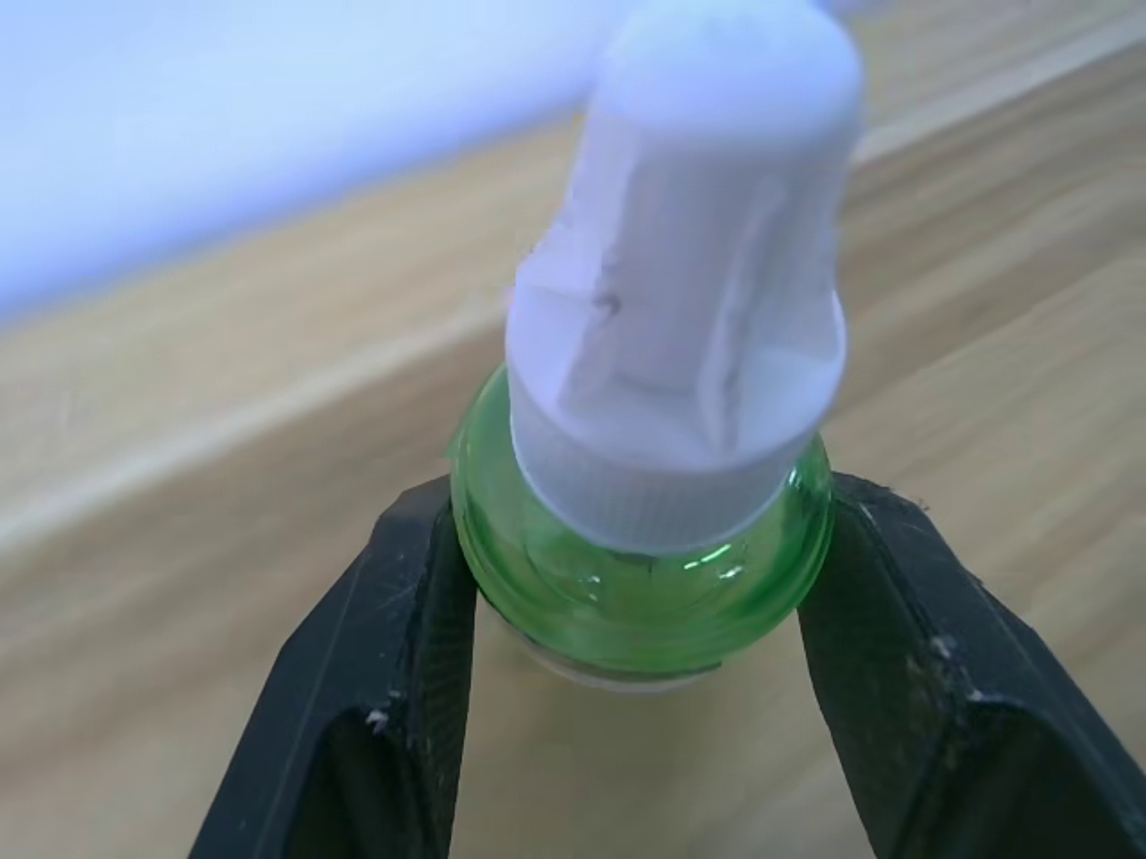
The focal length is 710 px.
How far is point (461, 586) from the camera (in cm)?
7.6
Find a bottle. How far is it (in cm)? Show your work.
Location: (641, 475)
Edge pixels: (508, 328), (843, 355)
Size in pixels = sqrt((843 - 508)^2 + (355 - 328)^2) = 336 px
Actual size: about 2.8 cm
Distance from the camera = focal length * actual size / size in pixels = 710 * 2.8 / 336 = 5.9 cm
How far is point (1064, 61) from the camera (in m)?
0.221
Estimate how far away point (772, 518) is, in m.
0.071
